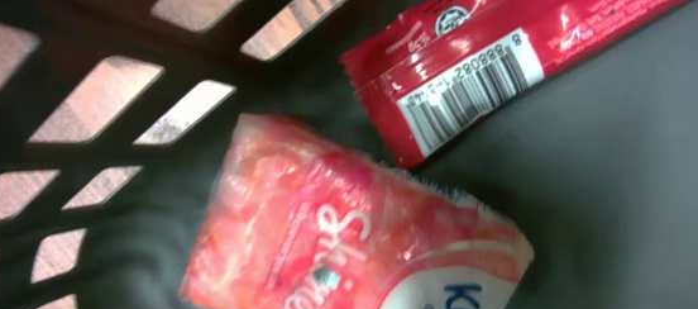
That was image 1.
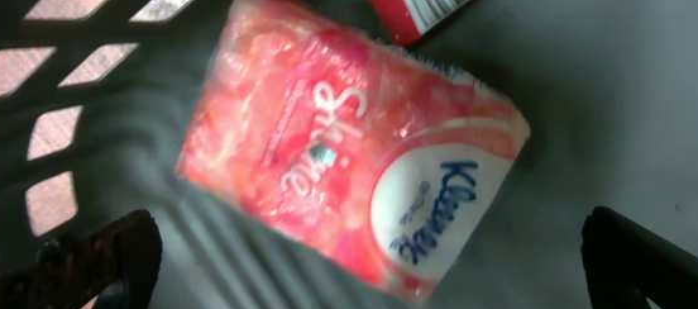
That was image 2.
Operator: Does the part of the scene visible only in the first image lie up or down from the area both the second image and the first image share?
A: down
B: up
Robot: B: up
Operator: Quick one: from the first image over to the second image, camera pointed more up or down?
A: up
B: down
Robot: B: down
